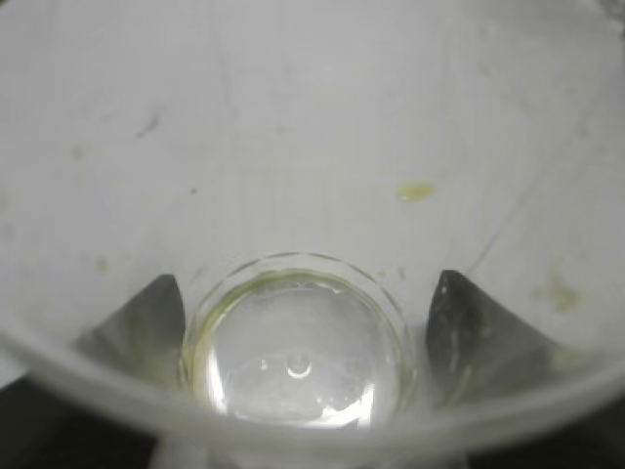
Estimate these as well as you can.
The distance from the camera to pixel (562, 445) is 7 centimetres.
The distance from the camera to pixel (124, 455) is 9 centimetres.
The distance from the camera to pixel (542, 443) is 8 centimetres.
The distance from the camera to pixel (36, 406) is 7 centimetres.
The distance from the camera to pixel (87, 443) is 7 centimetres.
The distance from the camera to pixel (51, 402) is 7 centimetres.
